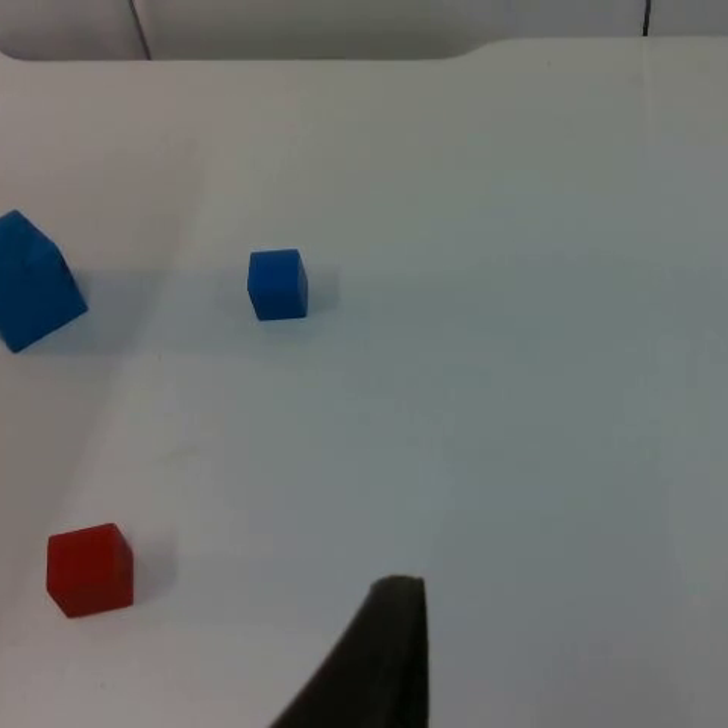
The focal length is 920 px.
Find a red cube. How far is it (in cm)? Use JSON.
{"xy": [88, 569], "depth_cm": 41.2}
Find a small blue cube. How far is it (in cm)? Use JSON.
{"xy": [278, 282], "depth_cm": 52.5}
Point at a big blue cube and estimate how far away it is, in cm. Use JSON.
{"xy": [26, 282], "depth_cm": 51.5}
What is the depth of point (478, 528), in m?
0.452
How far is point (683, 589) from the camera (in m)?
0.427
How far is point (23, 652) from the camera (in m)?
0.419
